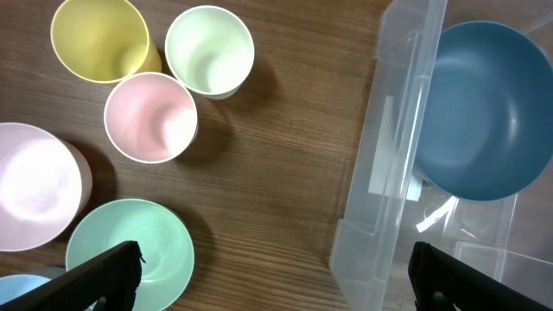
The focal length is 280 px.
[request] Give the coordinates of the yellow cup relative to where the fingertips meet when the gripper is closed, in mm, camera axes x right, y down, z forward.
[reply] [-175, -148, 185]
